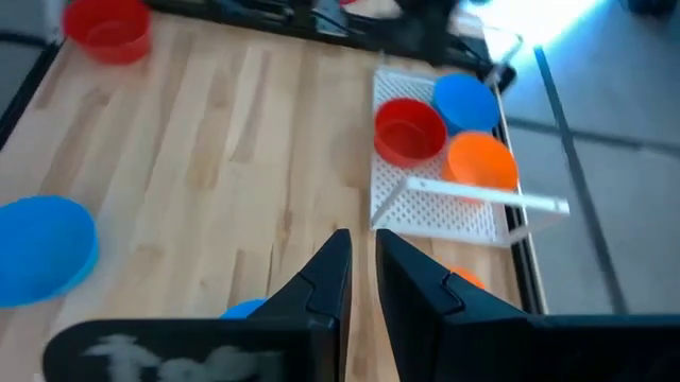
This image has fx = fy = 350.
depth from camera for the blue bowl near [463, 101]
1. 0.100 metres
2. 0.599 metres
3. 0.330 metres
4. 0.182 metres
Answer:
2
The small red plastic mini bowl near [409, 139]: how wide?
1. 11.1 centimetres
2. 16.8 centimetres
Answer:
1
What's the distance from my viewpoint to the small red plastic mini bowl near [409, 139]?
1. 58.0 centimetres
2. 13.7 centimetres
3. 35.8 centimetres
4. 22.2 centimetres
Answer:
1
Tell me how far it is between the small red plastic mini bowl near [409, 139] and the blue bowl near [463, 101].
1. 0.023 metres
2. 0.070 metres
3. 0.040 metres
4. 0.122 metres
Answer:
4
